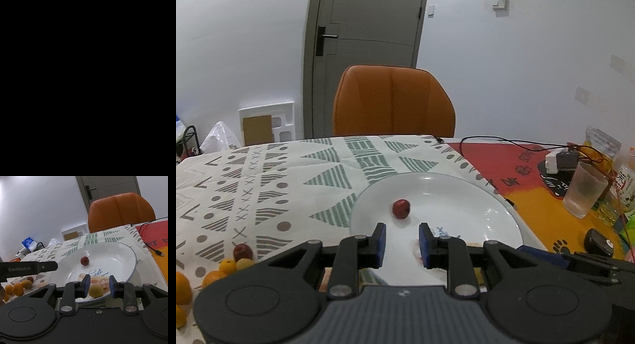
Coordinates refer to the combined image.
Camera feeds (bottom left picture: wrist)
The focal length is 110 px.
From the camera's viewpoint, the closer of the small red fruit at (84, 260) and the yellow-green fruit at (96, 291) is the yellow-green fruit.
A gripper closing on the small red fruit at (84, 260) needs an opening of about 26 mm.
